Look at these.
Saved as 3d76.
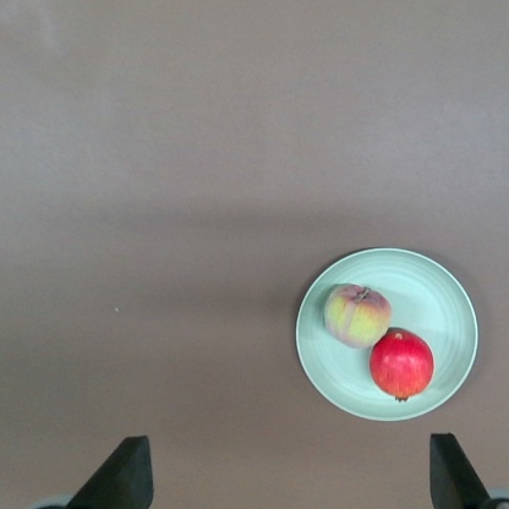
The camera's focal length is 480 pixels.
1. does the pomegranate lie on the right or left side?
right
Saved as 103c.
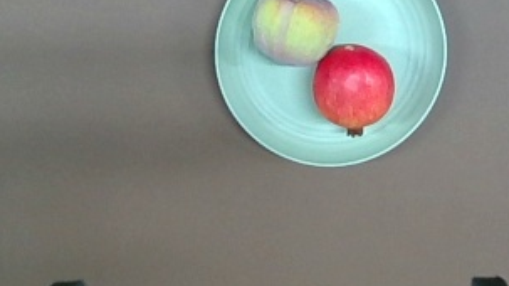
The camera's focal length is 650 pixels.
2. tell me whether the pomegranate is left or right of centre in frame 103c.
right
